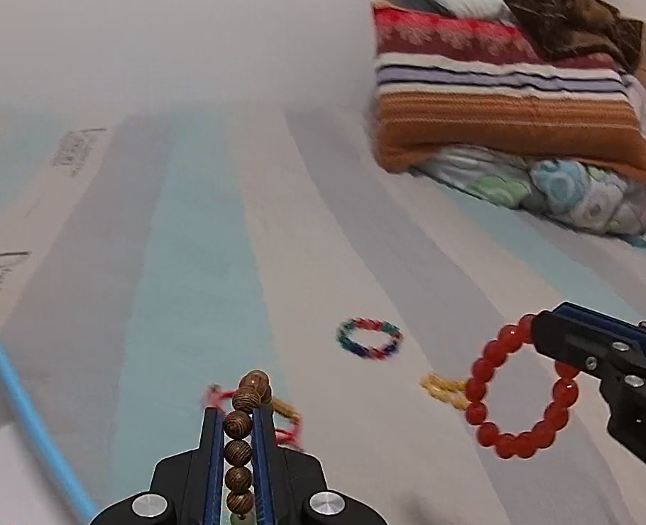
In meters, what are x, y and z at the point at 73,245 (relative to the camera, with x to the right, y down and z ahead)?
(-0.351, -0.033, 0.550)

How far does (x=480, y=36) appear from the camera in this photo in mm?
897

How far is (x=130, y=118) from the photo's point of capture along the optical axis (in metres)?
1.060

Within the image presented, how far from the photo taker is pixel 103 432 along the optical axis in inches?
11.41

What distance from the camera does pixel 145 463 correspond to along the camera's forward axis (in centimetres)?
27.5

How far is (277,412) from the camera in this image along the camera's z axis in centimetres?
33.8

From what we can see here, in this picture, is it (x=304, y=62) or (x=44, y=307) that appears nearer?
(x=44, y=307)

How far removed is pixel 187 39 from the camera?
1.064 m

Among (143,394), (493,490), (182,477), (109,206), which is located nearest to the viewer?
(182,477)

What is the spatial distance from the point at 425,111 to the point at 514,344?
79.4 cm

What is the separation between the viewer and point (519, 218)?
879mm

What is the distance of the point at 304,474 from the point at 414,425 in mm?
294

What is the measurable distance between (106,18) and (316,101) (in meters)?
0.651

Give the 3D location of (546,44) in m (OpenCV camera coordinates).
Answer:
(0.546, -0.517, 0.839)

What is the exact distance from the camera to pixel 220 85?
45.31 inches

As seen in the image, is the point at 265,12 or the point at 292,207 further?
the point at 265,12

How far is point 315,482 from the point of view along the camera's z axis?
0.275 ft

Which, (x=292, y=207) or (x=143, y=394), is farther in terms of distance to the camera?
(x=292, y=207)

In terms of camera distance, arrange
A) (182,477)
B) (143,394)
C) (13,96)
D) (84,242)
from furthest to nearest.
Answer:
1. (13,96)
2. (84,242)
3. (143,394)
4. (182,477)

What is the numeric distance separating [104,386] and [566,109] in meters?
0.953

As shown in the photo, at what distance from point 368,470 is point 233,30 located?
3.805 feet

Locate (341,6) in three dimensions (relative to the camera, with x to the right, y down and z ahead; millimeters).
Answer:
(90, -754, 1131)

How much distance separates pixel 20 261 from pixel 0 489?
375mm
